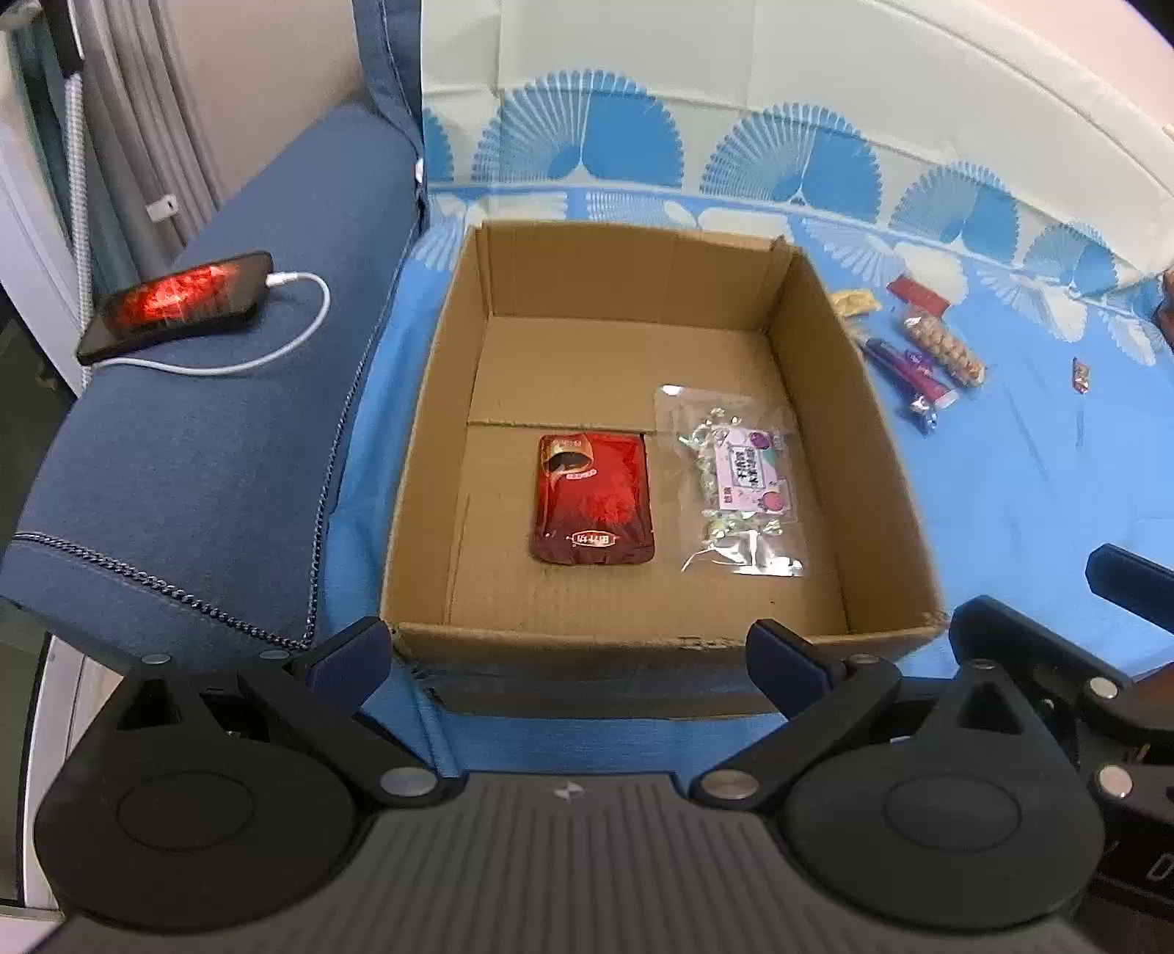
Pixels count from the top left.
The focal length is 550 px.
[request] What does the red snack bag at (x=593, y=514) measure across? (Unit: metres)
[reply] About 0.076 m.
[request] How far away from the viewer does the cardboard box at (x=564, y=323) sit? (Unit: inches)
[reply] About 18.8 in.
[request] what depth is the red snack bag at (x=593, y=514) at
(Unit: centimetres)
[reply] Depth: 36.3 cm.
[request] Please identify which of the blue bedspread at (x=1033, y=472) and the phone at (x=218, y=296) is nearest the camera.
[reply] Pretty sure it's the phone.
